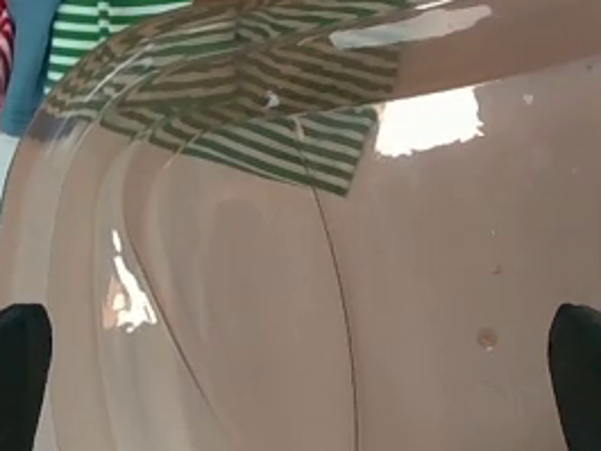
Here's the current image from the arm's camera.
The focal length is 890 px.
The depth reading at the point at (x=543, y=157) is 46 cm.
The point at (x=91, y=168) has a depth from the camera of 46 cm.
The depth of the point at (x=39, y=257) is 43 cm.
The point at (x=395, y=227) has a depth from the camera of 48 cm.
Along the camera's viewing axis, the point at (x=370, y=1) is 42 cm out.
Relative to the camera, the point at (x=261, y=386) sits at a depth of 47 cm.
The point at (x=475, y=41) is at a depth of 44 cm.
